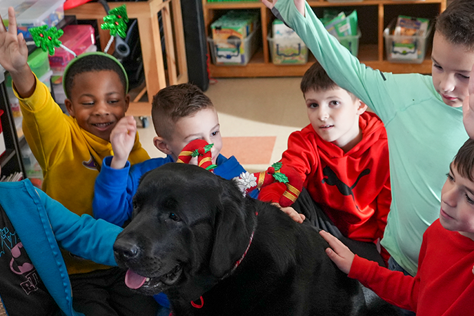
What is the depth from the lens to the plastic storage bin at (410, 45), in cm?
421.5
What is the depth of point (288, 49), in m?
4.402
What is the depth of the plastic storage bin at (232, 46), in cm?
441.8
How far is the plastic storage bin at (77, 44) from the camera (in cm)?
327.3
